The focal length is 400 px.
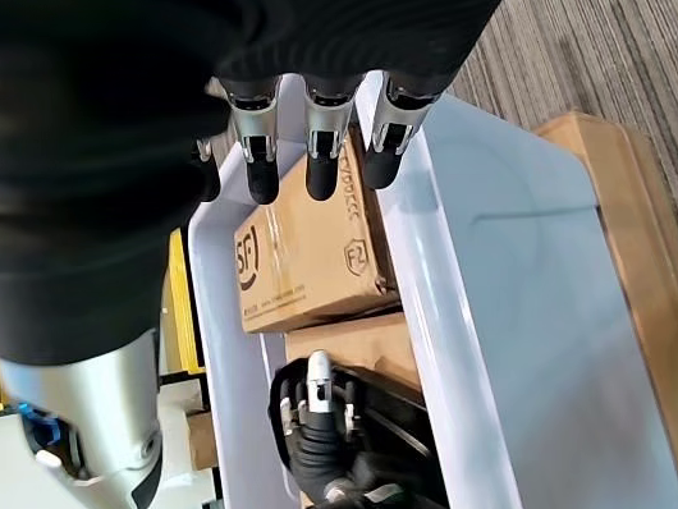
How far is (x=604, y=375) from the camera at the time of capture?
0.320 metres

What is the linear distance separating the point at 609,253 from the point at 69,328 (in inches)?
17.39

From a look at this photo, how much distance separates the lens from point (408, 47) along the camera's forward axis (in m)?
0.079

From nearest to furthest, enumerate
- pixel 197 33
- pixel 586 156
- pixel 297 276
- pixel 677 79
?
pixel 197 33
pixel 297 276
pixel 586 156
pixel 677 79

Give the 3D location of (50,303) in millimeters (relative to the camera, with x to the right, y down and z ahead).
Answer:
(-44, 8, 59)

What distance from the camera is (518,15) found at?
0.596 metres

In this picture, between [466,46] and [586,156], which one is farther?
[586,156]

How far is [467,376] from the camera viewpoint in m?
0.197

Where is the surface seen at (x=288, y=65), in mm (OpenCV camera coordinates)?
(-10, -36, 79)

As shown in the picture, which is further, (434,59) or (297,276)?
(297,276)

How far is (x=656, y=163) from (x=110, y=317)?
59.3cm

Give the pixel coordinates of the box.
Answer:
(477,322)

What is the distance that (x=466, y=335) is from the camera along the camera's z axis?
0.658 feet

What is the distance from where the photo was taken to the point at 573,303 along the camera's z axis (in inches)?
12.57

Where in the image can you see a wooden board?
[631, 258]

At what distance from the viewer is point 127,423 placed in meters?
0.083

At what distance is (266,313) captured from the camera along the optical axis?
1.387 ft

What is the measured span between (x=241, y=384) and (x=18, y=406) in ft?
1.497

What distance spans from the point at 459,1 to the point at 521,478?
219 millimetres
